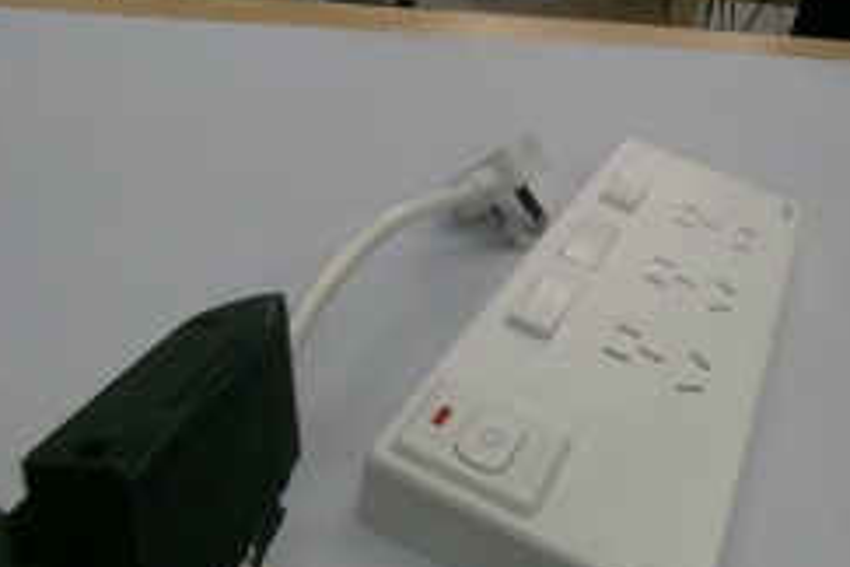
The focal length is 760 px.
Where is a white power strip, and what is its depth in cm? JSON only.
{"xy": [557, 456], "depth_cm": 19.0}
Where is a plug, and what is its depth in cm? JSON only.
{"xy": [515, 166], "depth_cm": 28.2}
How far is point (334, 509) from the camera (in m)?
0.195
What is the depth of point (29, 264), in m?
0.239
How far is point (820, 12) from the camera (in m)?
1.537
